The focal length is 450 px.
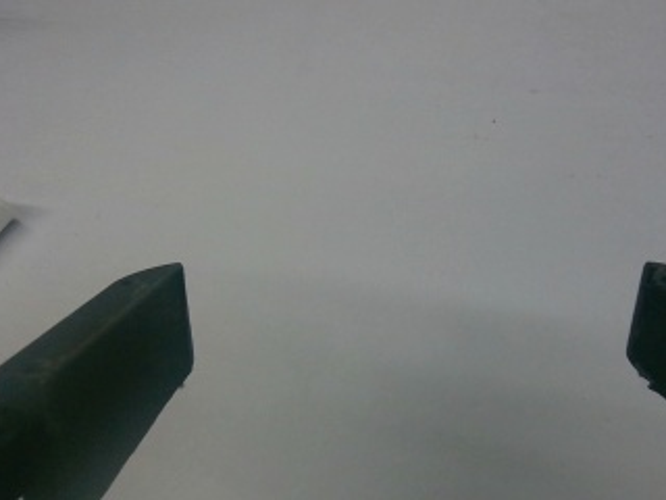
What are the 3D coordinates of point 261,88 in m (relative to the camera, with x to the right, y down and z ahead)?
(-0.044, -0.101, 0.287)

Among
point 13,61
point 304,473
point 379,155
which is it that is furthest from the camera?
point 13,61

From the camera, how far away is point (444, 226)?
0.202 metres

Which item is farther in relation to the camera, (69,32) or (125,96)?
(69,32)

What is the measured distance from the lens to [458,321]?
0.174 m

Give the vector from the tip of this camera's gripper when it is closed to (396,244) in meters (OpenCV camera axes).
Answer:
(0.011, -0.009, 0.088)

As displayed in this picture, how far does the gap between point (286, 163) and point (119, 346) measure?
0.183 metres

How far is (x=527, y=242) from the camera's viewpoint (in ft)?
0.623

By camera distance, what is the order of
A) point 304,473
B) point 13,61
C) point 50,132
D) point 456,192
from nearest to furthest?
point 304,473
point 456,192
point 50,132
point 13,61

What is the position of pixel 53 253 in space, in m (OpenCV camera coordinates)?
(-0.135, 0.001, 0.229)

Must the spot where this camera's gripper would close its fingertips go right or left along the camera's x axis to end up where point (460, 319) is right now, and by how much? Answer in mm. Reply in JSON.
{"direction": "right", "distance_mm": 33}

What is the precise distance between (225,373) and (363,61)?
0.211m

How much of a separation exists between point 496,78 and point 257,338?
0.658ft

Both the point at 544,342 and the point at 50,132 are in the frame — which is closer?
the point at 544,342

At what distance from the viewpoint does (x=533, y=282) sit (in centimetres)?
17.8

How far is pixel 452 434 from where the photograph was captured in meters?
0.150

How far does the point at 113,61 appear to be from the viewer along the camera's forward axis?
0.335m

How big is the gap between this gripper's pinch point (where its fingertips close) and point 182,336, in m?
0.052

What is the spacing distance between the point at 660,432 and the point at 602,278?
0.060 metres

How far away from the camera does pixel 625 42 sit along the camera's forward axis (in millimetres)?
261

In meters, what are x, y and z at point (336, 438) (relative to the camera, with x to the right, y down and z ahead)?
(0.001, 0.065, 0.156)

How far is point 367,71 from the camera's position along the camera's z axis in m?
0.281

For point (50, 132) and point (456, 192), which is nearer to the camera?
point (456, 192)

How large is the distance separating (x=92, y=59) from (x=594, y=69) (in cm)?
34.0

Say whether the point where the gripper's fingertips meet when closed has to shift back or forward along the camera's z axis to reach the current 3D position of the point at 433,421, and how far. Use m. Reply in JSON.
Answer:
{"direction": "forward", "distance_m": 0.042}

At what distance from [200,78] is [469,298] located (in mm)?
232

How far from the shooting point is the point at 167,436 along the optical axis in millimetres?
166
